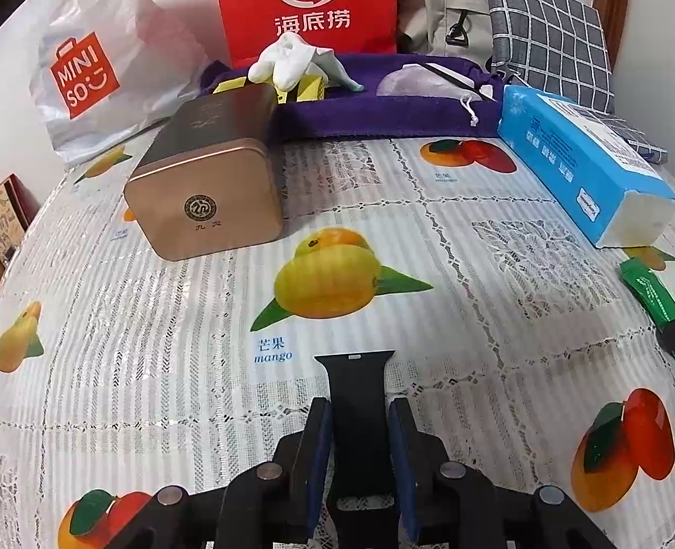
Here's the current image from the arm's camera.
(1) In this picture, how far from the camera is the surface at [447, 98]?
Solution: 245 millimetres
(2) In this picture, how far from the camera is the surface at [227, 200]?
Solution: 162 millimetres
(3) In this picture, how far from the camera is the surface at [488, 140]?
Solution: 267 millimetres
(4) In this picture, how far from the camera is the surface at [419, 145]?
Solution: 253 millimetres
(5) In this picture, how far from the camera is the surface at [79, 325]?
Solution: 160 millimetres
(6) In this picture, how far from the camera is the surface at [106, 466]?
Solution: 105 millimetres
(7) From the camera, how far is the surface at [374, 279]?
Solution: 163 millimetres
